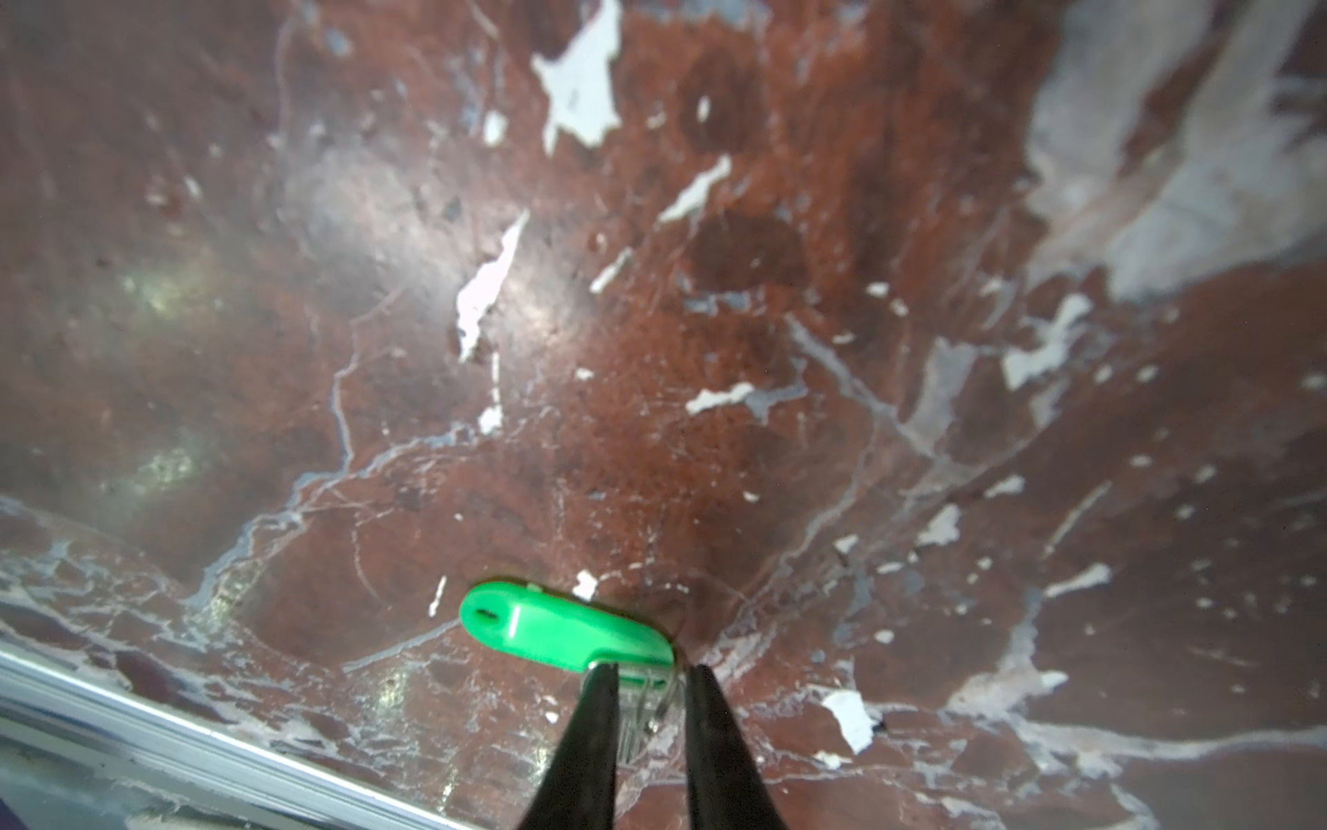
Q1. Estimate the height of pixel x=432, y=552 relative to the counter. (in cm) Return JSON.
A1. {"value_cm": 0.0}

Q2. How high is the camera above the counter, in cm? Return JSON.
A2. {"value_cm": 6.2}

